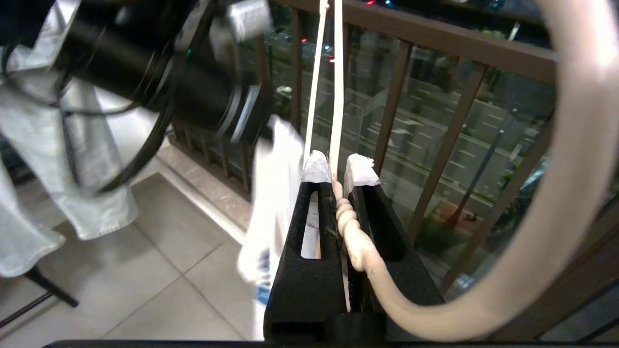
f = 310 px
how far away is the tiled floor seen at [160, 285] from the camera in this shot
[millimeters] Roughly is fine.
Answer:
Somewhere near 1341 mm.
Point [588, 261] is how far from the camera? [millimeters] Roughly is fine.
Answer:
Roughly 499 mm from the viewpoint.
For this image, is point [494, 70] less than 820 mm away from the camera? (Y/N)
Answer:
Y
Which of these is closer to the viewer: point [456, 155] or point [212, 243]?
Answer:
Closer: point [456, 155]
